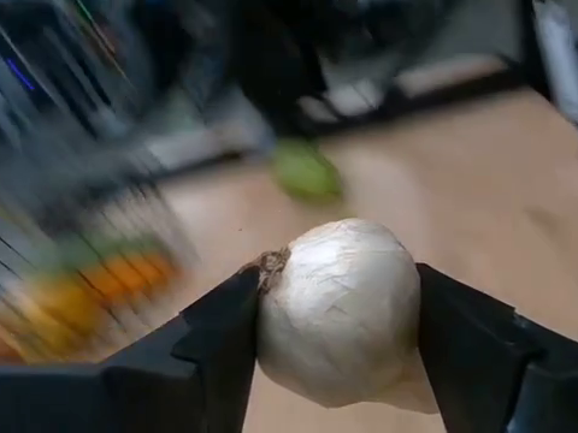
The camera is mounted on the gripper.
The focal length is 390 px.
(1) If you measured straight from pixel (x=495, y=203) to pixel (x=180, y=242) with a ruler, what would you get, in metres? Use a full sentence.
Solution: Taking depth into account, pixel (x=495, y=203) and pixel (x=180, y=242) are 0.374 m apart.
(2) What's the depth of pixel (x=263, y=105) in this frame, in metres? Use a full sentence.
Solution: In camera coordinates, pixel (x=263, y=105) has a depth of 0.595 m.
(3) Depth to pixel (x=393, y=144), please. In metres, please. Use a full sentence.
Solution: The camera is separated from pixel (x=393, y=144) by 0.524 m.
(4) Estimate how far pixel (x=211, y=160) lies from pixel (x=568, y=119) in the physical scene. In metres, please. Use a full sentence.
Solution: Taking depth into account, pixel (x=568, y=119) and pixel (x=211, y=160) are 0.510 m apart.
(5) How far does the camera sit from pixel (x=239, y=199), in metres? Use a full sentence.
Solution: The distance between the lens and pixel (x=239, y=199) is 0.552 m.
(6) Estimate, in the real 3D scene, the distance from pixel (x=239, y=199) to pixel (x=393, y=144). In metres, please. Use a full sentence.
Solution: The 3D distance between pixel (x=239, y=199) and pixel (x=393, y=144) comes to 0.225 m.
(7) Is pixel (x=495, y=203) located more distant from the camera compared to pixel (x=568, y=119)? Reply YES or NO.
Solution: NO.
